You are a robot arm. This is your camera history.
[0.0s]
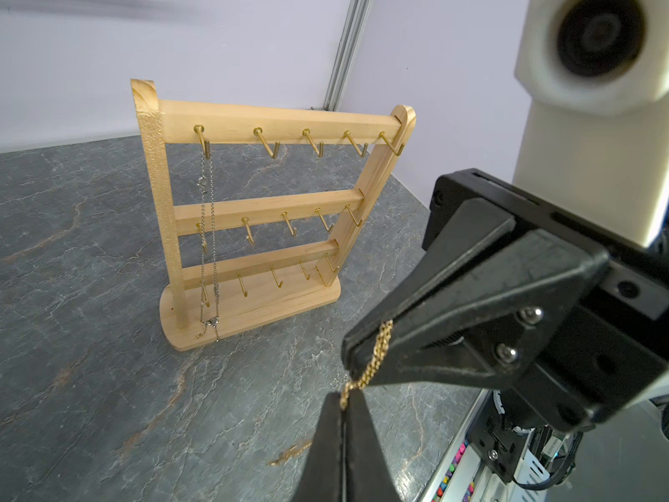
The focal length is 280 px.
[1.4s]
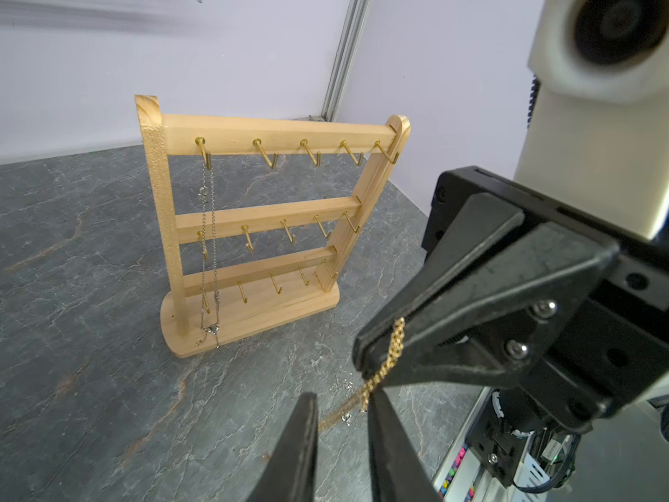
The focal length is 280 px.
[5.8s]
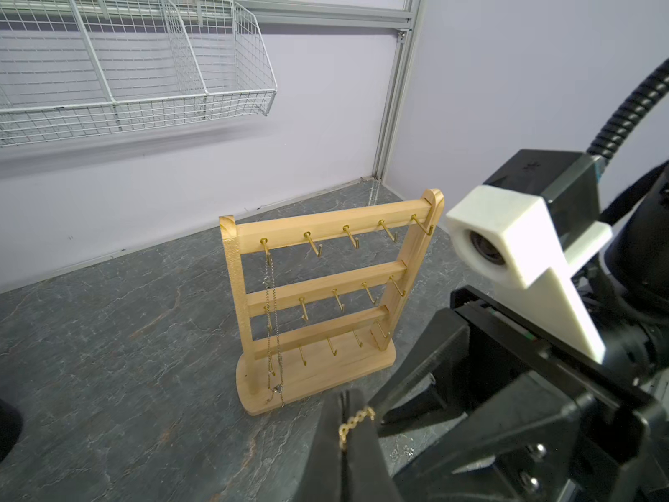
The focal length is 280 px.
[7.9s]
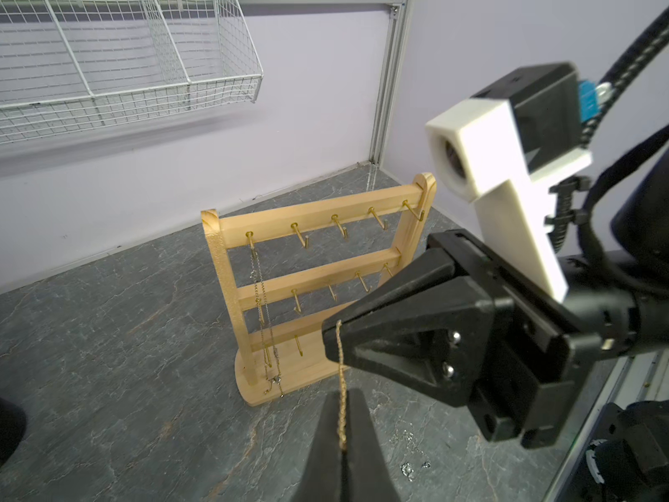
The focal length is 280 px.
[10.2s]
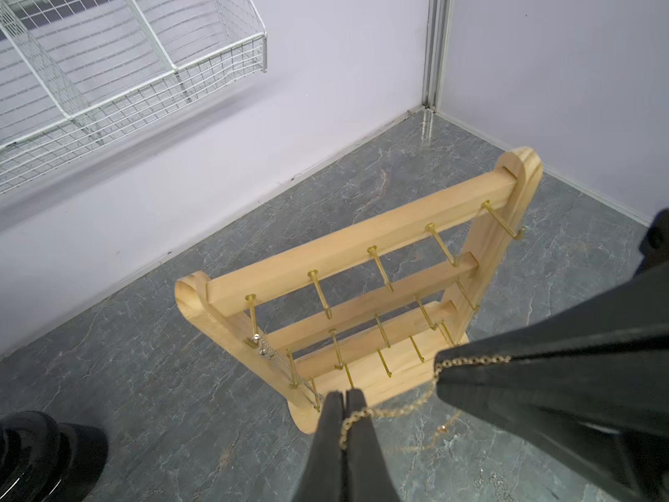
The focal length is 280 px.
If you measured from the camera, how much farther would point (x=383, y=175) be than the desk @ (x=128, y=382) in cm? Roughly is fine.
around 16cm

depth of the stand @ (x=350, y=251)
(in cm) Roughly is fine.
around 18cm

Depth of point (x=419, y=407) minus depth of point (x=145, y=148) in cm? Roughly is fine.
around -12cm

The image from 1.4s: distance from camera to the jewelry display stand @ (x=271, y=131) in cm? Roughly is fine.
around 22cm

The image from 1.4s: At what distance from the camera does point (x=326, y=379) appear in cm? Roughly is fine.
around 39cm

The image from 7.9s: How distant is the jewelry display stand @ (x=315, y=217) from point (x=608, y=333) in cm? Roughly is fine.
around 21cm

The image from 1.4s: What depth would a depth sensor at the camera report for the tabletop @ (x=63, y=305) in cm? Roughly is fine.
around 35cm

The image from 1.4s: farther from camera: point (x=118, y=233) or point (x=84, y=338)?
point (x=118, y=233)

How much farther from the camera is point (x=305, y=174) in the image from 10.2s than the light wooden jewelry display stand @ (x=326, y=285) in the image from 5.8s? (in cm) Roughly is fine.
31cm

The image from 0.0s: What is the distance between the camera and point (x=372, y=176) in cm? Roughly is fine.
around 32cm

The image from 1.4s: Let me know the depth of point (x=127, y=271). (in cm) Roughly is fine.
around 40cm

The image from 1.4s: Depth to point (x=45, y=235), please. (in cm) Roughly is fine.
around 39cm

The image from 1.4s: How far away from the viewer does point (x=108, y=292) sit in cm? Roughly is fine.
around 37cm

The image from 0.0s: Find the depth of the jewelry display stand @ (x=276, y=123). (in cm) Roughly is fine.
around 21cm

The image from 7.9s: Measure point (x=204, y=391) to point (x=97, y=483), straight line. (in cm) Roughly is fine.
around 13cm

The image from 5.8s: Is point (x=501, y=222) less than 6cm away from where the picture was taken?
no

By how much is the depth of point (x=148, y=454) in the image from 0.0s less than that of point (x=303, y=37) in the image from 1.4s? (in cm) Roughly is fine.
39cm

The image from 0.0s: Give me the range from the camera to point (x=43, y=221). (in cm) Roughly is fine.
around 39cm

